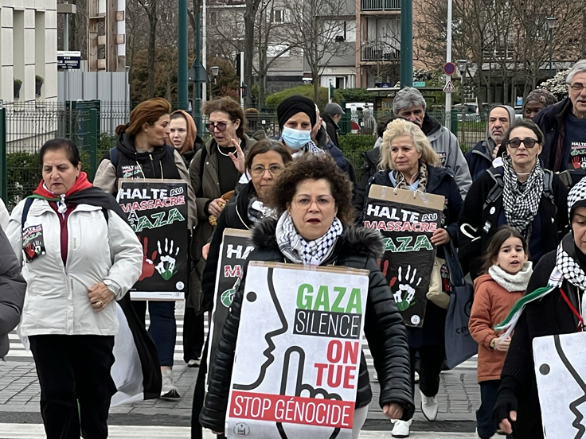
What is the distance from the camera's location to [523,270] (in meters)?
9.03

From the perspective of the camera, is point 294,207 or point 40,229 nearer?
point 294,207

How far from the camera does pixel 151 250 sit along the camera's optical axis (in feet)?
36.8

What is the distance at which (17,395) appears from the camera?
11.7 m

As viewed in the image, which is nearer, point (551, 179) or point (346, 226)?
point (346, 226)

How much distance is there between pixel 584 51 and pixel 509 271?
59.3 metres

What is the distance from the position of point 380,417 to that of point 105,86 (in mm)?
20907

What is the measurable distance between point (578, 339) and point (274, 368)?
1.15 m

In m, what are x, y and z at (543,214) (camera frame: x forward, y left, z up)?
(9.83, -1.54, 0.03)

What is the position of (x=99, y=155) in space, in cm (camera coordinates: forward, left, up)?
(2922, 359, 119)

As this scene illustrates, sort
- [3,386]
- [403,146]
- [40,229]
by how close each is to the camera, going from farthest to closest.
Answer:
[3,386] > [403,146] > [40,229]

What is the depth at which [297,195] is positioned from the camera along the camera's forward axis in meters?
6.23

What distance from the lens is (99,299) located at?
837 centimetres

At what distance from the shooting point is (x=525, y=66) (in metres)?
63.3

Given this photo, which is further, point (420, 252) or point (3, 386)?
point (3, 386)

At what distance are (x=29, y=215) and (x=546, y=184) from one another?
10.7 feet

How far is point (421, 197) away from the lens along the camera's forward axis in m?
10.1

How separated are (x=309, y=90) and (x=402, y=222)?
225 feet

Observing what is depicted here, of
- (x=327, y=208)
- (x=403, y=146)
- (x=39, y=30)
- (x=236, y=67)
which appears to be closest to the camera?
(x=327, y=208)

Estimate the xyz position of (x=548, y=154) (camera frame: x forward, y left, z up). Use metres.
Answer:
(10.80, -1.72, 0.43)

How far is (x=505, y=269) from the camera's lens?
9009 mm

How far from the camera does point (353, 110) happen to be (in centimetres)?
6767

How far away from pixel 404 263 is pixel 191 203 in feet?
6.37
